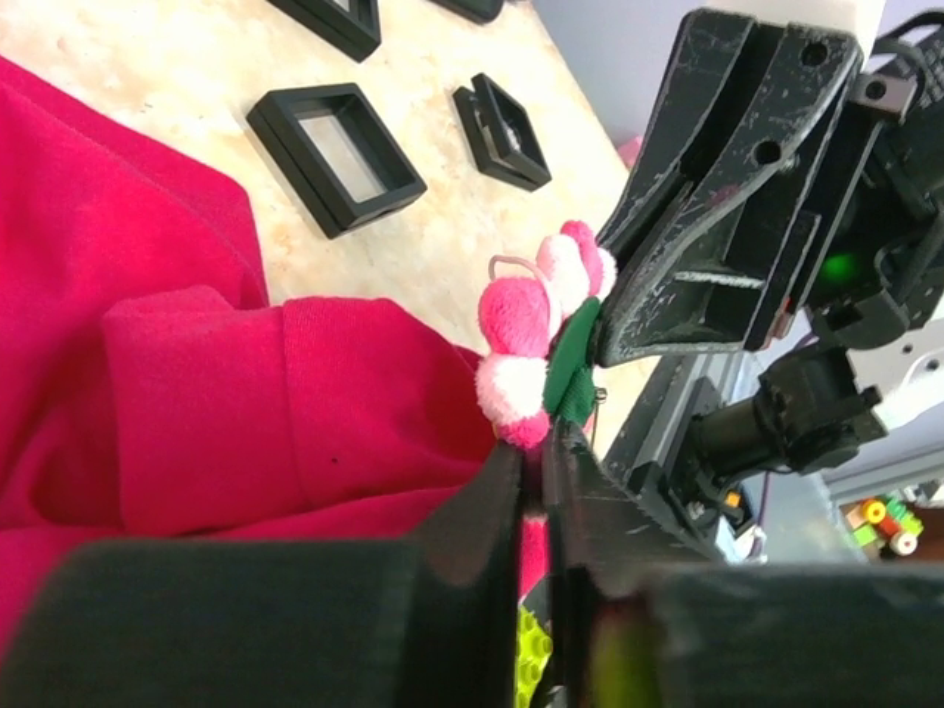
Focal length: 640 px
The sideways correction needed to align the end effector with the garment near (139,404) is 9.9 centimeters to the left.
The distance between the lens and the garment near (139,404) is 15.5 centimeters.
